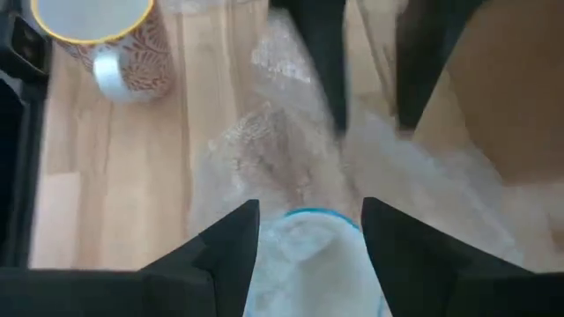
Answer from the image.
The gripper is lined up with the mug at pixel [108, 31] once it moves 0.138 m to the left and 0.071 m up.
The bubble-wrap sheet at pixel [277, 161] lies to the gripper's left.
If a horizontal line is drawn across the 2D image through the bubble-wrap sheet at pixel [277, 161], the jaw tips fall below it.
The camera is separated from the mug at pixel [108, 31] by 0.206 m.
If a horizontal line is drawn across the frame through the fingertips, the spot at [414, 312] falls below it.
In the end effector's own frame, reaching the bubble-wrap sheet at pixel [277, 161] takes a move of 0.017 m to the left, 0.047 m down and 0.173 m forward.
